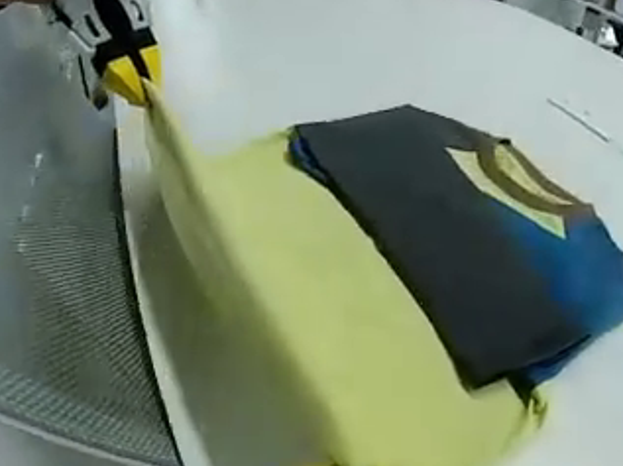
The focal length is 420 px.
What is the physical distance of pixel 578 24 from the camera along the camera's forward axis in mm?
2323

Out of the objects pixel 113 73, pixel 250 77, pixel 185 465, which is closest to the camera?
pixel 185 465

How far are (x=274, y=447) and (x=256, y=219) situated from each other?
174 millimetres

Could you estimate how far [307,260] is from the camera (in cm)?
28.3

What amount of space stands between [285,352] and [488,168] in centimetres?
30.9

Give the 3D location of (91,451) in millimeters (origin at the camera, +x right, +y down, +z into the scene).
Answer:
(-108, 100, 158)

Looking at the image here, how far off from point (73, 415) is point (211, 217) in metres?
0.116

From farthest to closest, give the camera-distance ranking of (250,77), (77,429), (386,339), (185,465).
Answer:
(250,77) > (386,339) > (185,465) > (77,429)

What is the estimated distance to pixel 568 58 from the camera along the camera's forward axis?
70.8 centimetres

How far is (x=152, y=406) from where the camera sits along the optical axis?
0.719ft

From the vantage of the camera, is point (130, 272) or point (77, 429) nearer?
point (77, 429)

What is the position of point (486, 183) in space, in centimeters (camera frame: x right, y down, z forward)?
(15.6, -4.7, 34.9)

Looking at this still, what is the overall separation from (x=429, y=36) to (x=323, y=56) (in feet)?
0.813

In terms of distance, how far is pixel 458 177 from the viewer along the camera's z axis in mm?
355

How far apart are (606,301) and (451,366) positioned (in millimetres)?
141

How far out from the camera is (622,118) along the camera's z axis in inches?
19.73

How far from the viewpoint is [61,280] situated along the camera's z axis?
23.1 cm

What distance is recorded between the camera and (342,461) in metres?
0.109

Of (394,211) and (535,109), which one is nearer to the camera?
(394,211)

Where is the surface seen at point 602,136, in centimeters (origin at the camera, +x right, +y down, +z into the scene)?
(38.5, -14.2, 44.9)

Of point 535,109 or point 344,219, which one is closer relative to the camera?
point 344,219

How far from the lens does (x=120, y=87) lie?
0.298 meters

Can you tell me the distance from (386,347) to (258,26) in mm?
739
